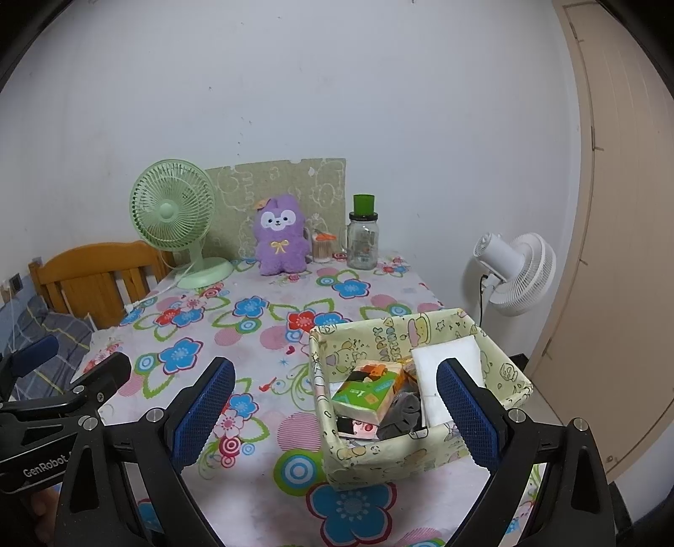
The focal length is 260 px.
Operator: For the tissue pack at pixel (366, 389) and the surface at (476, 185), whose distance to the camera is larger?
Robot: the surface at (476, 185)
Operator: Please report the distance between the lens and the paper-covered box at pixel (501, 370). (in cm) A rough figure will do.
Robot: 22 cm
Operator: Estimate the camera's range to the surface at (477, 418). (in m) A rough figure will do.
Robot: 0.07 m
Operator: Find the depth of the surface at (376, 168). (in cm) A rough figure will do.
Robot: 69 cm
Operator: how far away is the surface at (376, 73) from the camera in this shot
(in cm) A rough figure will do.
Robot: 55 cm
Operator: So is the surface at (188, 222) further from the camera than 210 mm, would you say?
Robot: yes
